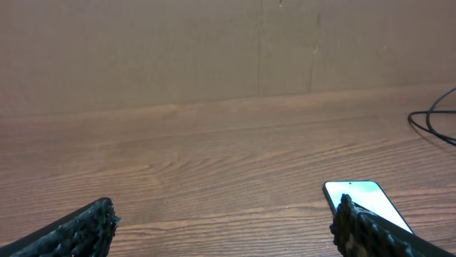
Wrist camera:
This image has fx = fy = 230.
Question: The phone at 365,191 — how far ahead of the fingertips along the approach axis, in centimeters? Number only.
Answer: 17.1

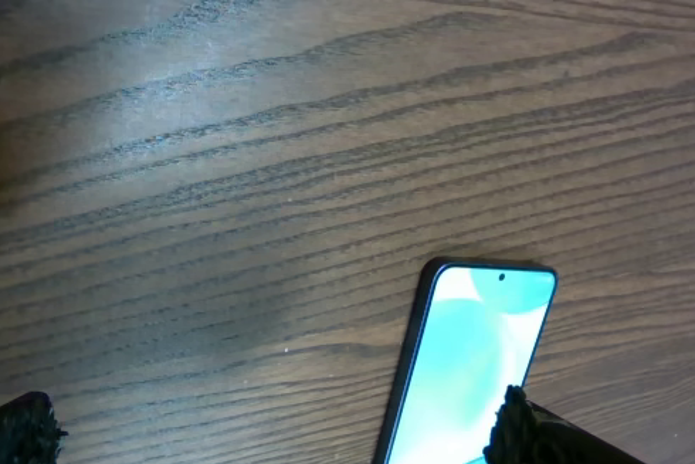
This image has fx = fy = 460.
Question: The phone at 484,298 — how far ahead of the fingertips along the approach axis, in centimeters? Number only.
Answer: 10.2

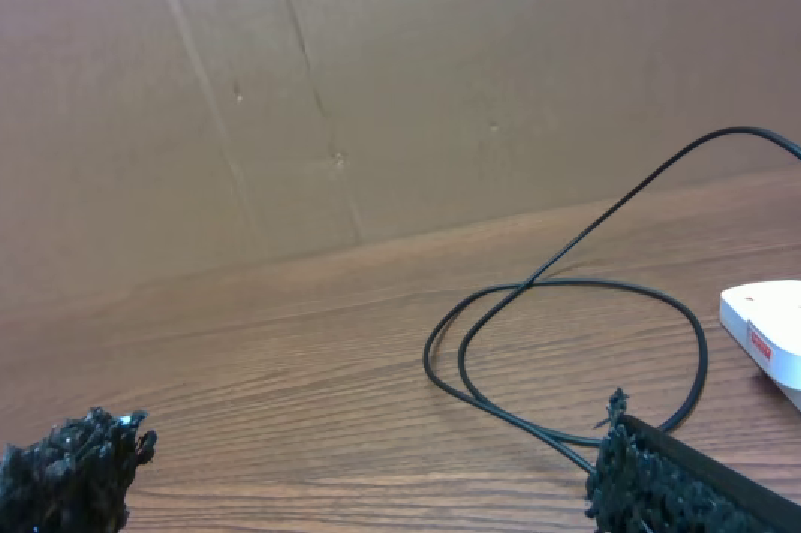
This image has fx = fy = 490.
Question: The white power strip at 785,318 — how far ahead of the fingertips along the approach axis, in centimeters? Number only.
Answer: 17.9

